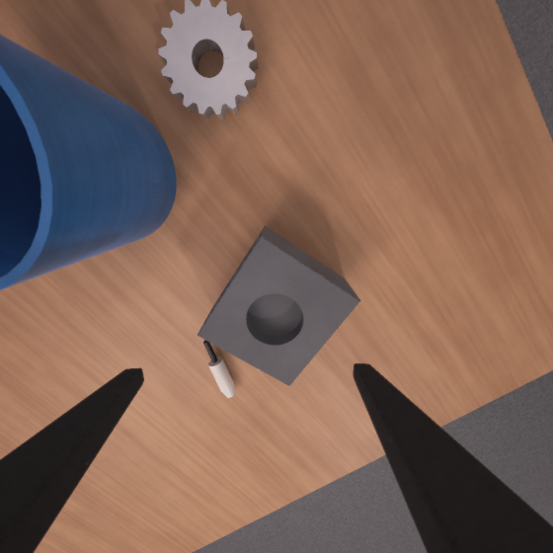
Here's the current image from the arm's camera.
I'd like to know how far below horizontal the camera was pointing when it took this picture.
72 deg

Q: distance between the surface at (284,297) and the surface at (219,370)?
8.0 cm

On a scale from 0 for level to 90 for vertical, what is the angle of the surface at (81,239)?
90 deg

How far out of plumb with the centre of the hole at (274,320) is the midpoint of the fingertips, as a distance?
0.9 cm

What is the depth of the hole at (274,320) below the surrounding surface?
1.0 cm

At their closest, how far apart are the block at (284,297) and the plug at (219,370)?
2.1 cm

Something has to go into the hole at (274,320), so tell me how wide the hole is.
3.1 cm

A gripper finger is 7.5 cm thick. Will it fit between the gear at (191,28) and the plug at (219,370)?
Yes

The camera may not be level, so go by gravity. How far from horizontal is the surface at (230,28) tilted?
0 deg

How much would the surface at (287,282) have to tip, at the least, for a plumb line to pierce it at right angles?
0 deg

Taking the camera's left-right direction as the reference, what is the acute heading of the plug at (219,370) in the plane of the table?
72 deg

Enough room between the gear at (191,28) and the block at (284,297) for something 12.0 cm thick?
No

